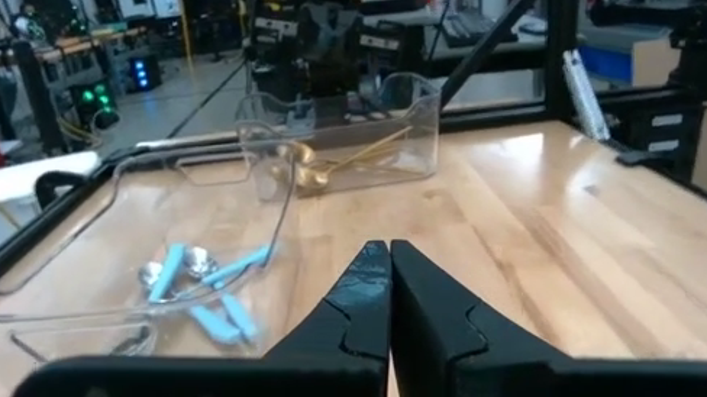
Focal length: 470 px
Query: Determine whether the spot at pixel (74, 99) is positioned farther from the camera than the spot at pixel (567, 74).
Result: Yes
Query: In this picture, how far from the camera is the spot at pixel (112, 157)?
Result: Roughly 77.1 centimetres
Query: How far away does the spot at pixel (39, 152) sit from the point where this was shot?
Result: Roughly 382.8 centimetres
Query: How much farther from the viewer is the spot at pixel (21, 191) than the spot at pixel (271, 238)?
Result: Roughly 90.8 centimetres
